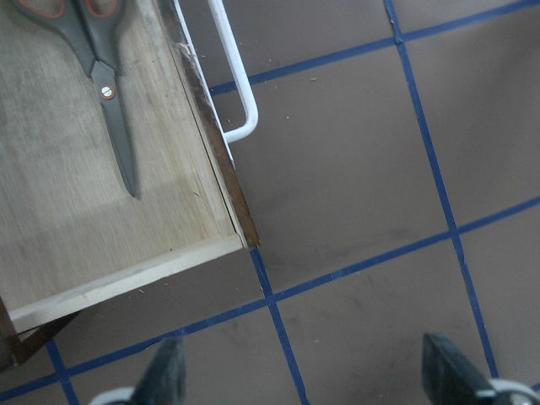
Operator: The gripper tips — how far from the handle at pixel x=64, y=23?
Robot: 0.279 m away.
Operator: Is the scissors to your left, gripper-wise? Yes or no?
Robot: Yes.
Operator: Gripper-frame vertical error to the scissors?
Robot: Roughly 0.174 m up.
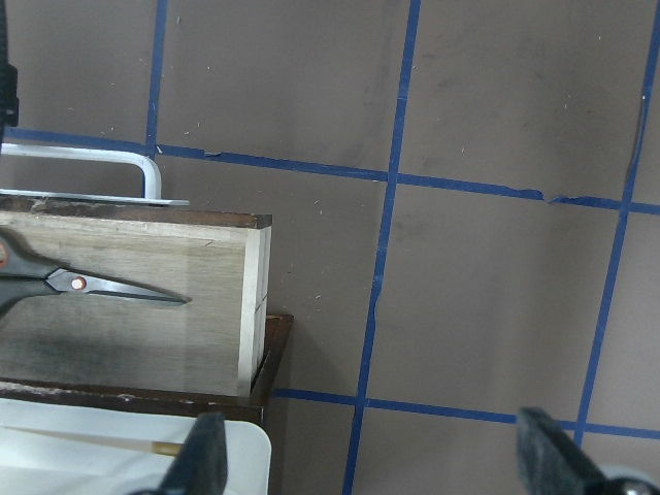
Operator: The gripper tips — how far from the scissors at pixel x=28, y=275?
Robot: 0.309 m away.
